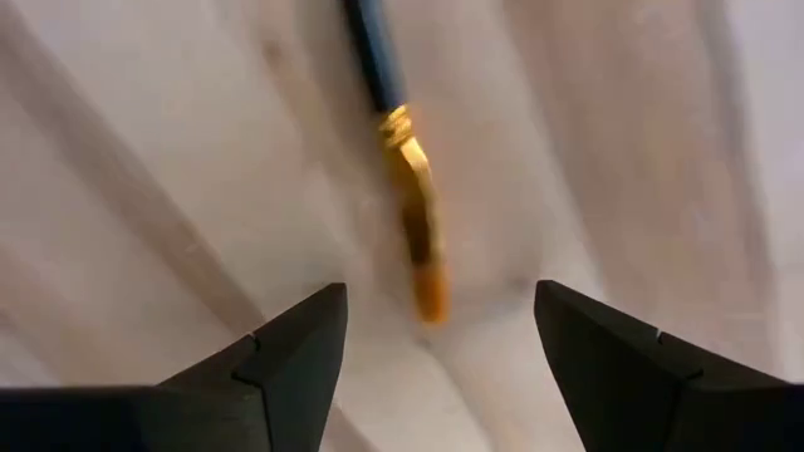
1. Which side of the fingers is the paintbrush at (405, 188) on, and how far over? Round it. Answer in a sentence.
The horizontal offset in the image from the tool tip to the paintbrush at (405, 188) is 1 cm to the left.
